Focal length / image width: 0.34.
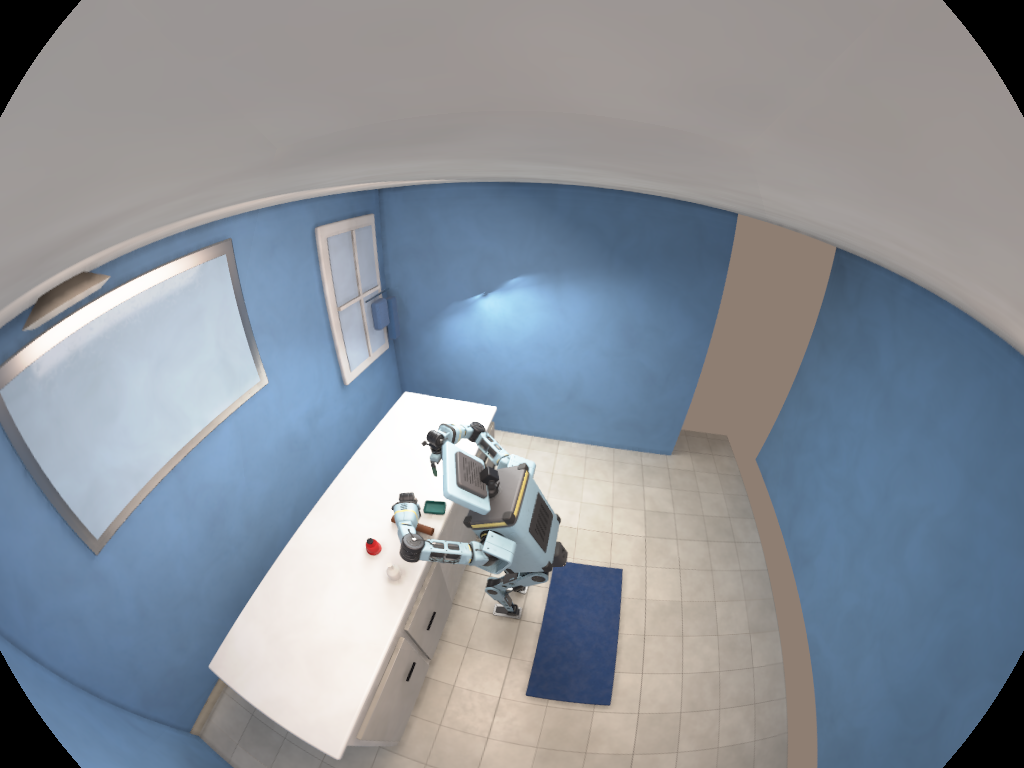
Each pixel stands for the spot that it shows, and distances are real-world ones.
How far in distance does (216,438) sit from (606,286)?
3008 millimetres

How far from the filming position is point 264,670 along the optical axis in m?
0.876

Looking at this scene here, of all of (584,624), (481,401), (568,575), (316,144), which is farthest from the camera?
(481,401)

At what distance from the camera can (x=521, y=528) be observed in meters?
1.403

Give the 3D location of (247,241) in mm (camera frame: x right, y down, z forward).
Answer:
(-1560, -840, 1515)

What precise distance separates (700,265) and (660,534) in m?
2.283

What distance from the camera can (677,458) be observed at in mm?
3424

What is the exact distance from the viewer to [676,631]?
1867 millimetres

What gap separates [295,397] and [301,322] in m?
0.543

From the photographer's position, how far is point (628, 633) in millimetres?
1907

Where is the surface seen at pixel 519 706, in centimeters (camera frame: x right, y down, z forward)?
(4.6, 199.2, 149.5)

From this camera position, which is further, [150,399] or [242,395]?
[242,395]

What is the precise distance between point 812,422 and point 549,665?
2.983m

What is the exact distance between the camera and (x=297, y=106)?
0.078m

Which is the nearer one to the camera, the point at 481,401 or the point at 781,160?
the point at 781,160

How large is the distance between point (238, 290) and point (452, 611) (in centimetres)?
248.6

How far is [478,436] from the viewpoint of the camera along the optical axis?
1.913 m

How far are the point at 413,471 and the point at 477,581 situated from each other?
1.030 m

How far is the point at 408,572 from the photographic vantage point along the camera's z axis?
1458 mm

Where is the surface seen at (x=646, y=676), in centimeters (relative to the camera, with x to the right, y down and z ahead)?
(89.3, 194.1, 160.9)

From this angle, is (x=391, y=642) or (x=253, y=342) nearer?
(x=391, y=642)

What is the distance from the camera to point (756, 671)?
1438mm

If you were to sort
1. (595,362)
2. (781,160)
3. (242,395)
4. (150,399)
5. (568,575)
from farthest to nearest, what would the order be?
(595,362) → (568,575) → (242,395) → (150,399) → (781,160)
